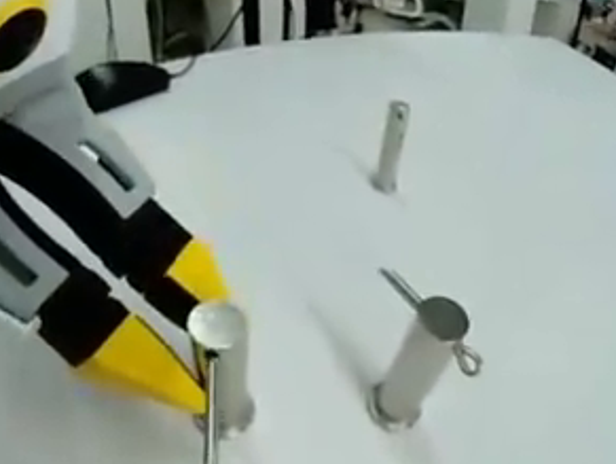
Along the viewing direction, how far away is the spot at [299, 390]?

roughly 0.189 m

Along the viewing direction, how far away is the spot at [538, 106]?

roughly 0.497 m

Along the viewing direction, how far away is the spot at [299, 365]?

roughly 0.200 m

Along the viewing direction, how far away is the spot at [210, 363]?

roughly 0.131 m

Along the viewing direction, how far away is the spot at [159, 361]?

roughly 0.134 m

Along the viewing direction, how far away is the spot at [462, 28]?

roughly 3.169 m

